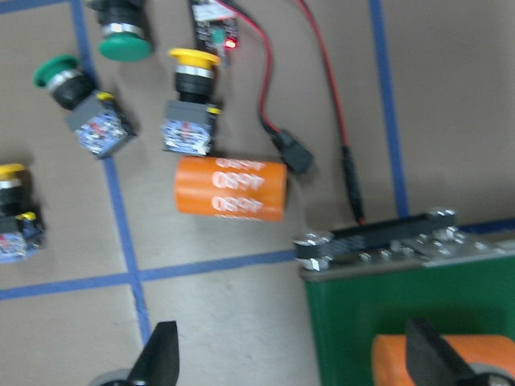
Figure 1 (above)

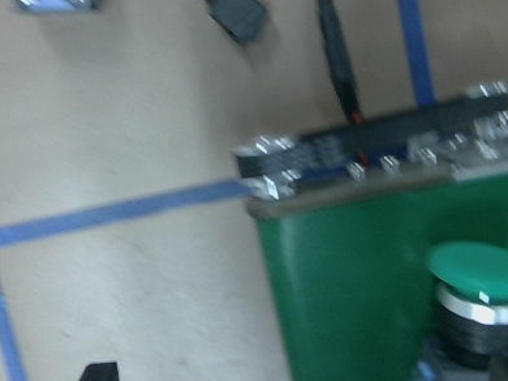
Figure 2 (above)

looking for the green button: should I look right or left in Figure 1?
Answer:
Left.
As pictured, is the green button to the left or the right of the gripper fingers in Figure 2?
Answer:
Right.
